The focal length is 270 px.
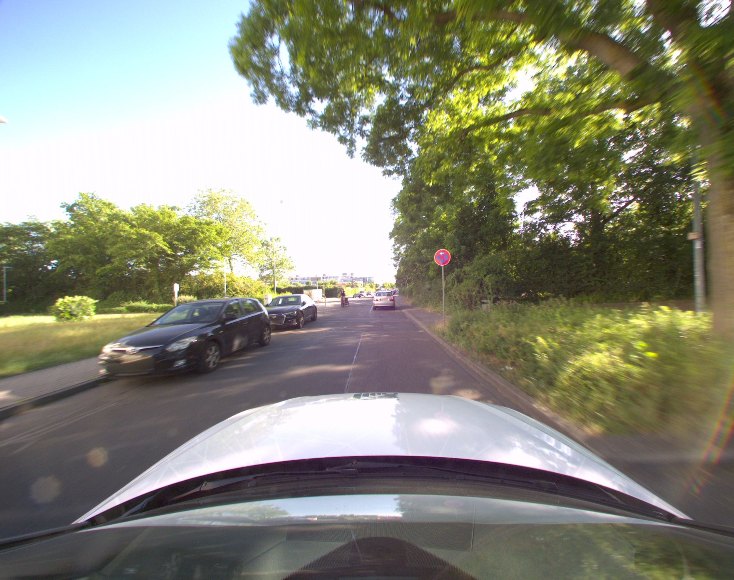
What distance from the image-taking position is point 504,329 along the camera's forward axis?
5605 mm

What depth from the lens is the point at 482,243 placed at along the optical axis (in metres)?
21.5

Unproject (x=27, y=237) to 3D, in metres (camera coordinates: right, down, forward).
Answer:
(-36.04, -5.28, 28.70)

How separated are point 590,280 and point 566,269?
4.94 feet

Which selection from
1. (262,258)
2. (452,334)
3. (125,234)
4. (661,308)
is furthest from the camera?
(262,258)

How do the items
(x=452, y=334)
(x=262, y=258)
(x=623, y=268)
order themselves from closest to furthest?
(x=452, y=334) < (x=623, y=268) < (x=262, y=258)

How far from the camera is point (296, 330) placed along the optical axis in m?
11.1

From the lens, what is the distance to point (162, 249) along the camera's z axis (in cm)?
2637

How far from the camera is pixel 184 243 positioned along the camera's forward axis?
27331 mm

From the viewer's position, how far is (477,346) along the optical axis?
228 inches

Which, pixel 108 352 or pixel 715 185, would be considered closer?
pixel 715 185

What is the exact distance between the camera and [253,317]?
7345 mm

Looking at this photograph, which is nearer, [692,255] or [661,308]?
[661,308]

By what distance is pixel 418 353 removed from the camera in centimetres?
650

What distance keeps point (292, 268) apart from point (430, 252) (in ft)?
112

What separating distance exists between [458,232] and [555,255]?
5843mm

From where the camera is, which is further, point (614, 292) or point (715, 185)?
point (614, 292)

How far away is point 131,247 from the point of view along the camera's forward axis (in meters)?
25.8

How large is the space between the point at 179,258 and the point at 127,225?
18.9 feet

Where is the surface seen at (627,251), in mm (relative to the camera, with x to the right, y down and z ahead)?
(13675, -1970, 14696)

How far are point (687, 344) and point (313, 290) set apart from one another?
49.0 m

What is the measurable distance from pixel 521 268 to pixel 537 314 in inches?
374

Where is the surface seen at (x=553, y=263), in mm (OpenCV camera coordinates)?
(9927, -1360, 15060)
